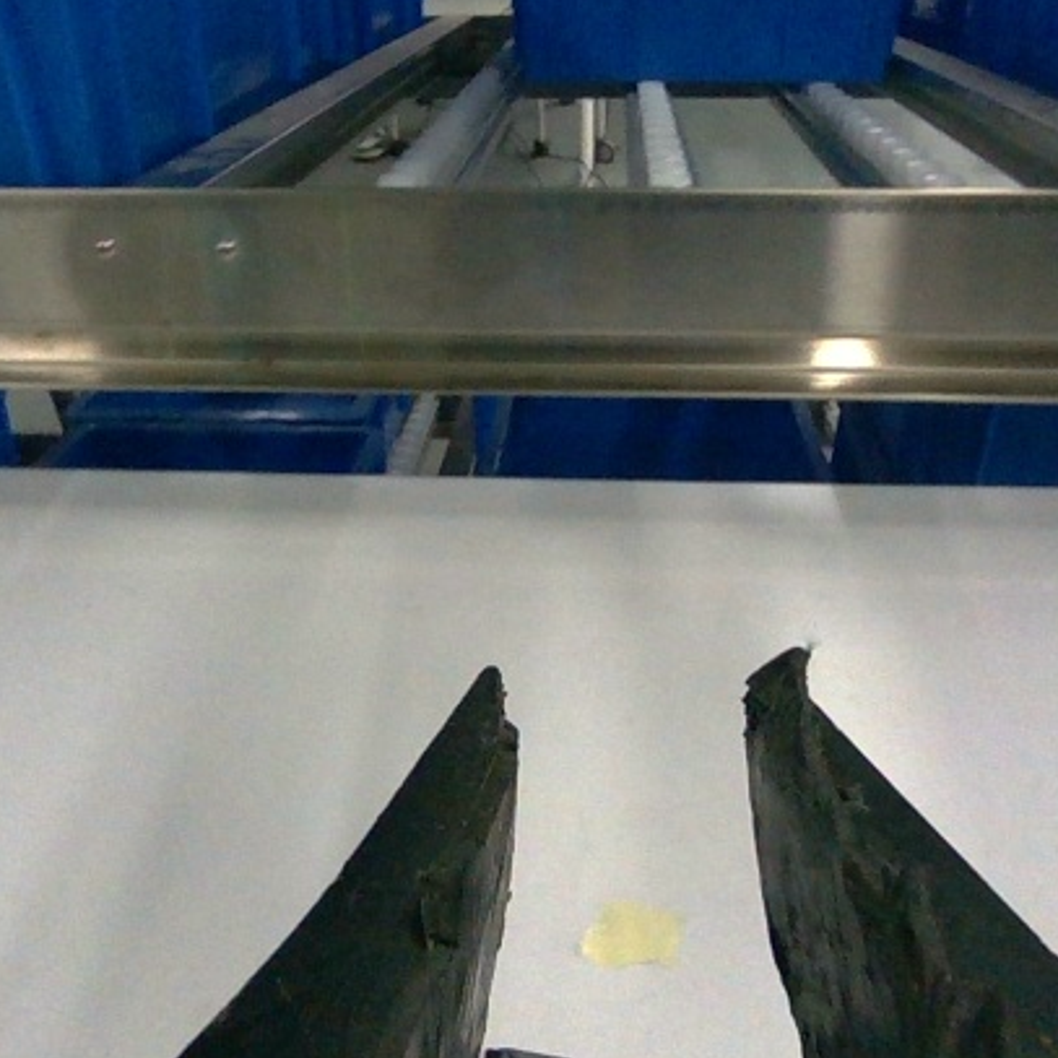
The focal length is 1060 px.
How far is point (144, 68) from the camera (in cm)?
50.2
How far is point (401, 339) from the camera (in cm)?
49.1
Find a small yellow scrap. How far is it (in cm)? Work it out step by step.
Position in the image: (630, 937)
Edge pixels: (586, 935), (682, 935)
Size in the image = 682 - 586 = 96 px
Physical size ≈ 3.3 cm
Depth = focal length * physical size / size in the image = 1060 * 3.3 / 96 = 36.4 cm
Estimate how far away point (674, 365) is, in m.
0.491
